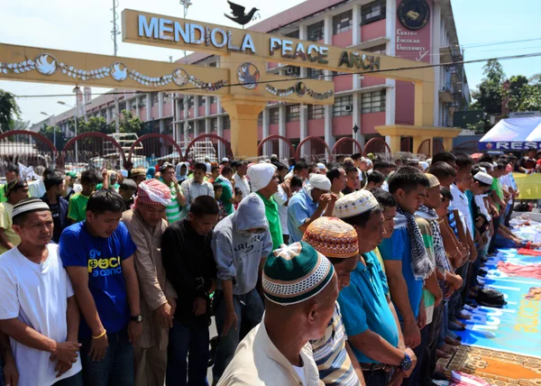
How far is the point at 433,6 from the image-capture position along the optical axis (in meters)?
23.6

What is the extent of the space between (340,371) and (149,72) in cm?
1268

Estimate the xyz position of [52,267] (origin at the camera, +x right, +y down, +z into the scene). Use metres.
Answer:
(-1.24, 0.42, 2.36)

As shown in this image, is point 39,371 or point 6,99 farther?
point 6,99

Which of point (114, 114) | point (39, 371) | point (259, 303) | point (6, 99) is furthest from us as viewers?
point (114, 114)

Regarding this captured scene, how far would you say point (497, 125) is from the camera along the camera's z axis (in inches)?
618

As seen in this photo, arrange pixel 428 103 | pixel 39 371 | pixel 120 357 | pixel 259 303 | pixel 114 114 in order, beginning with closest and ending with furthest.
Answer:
1. pixel 39 371
2. pixel 120 357
3. pixel 259 303
4. pixel 428 103
5. pixel 114 114

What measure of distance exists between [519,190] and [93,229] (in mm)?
11469

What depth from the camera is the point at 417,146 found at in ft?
69.0

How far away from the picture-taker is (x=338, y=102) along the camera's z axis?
1073 inches

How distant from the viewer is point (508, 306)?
5617mm

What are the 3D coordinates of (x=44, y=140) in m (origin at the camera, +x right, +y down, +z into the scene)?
(-5.56, -1.30, 10.18)

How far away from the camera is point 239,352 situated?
1.29 meters

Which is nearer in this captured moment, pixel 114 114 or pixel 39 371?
pixel 39 371

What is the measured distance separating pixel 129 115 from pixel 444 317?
45.2 m

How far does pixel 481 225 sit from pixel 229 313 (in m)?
4.41

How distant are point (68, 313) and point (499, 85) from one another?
41.9 meters

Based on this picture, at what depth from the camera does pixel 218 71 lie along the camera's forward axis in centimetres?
1421

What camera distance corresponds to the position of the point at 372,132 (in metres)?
25.2

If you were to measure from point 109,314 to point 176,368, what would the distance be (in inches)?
31.6

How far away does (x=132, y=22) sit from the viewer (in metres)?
12.0

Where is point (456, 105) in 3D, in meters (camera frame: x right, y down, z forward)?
(15.80, -7.46, 35.09)

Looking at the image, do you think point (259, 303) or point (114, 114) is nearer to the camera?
point (259, 303)
